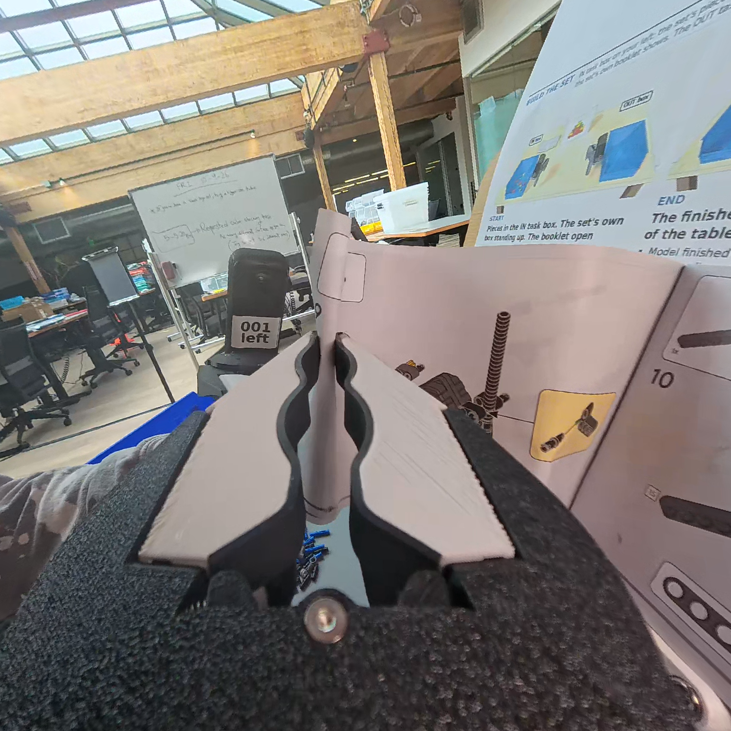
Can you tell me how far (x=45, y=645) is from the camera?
4.7cm

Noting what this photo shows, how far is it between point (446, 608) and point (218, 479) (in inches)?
1.85

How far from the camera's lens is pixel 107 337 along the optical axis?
166.30 inches

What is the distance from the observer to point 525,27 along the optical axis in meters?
4.221

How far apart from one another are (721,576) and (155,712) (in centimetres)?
17.0

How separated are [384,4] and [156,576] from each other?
5907 mm

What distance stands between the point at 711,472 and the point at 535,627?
129 mm

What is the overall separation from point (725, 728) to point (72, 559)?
0.607 ft

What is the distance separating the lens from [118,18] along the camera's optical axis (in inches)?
188.23

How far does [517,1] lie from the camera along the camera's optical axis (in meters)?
4.220

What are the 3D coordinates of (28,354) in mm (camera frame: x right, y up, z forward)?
(-2971, 91, 3065)

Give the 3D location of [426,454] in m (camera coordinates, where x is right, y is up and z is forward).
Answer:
(0.012, -0.020, 0.084)

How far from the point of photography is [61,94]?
4169 millimetres

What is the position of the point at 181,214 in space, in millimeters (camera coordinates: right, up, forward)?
(-1145, 919, 2261)

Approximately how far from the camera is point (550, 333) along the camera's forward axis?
15.4cm

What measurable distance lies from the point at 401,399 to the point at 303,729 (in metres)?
0.069

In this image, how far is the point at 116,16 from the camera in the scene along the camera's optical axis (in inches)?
187.11

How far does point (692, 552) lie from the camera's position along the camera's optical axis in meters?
0.143
